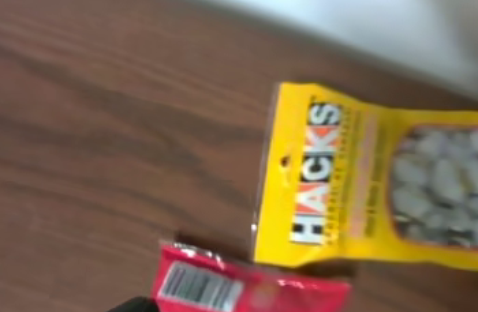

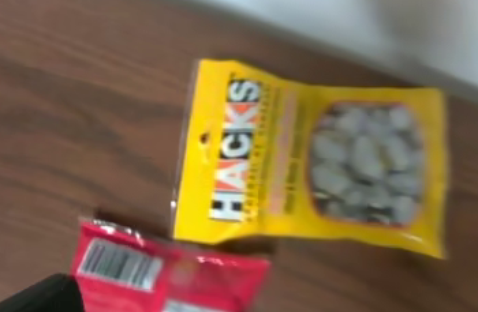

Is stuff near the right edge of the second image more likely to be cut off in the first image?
Yes

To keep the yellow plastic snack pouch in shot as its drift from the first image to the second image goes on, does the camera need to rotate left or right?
Left

